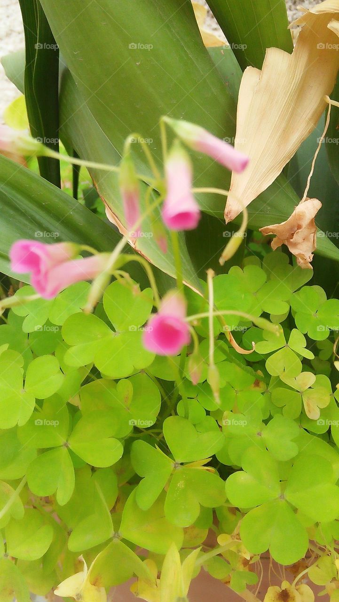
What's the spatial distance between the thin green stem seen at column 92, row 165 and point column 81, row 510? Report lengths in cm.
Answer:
Around 15.7 cm, point to point.
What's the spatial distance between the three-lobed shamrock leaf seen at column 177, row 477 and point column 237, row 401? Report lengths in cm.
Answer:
Around 4.2 cm, point to point.
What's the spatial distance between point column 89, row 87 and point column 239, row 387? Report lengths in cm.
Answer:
Around 14.9 cm, point to point.
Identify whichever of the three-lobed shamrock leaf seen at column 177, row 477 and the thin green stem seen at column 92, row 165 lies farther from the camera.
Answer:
the three-lobed shamrock leaf
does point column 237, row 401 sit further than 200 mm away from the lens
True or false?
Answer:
true
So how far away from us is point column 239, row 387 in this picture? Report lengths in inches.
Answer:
About 11.0 in from the camera.
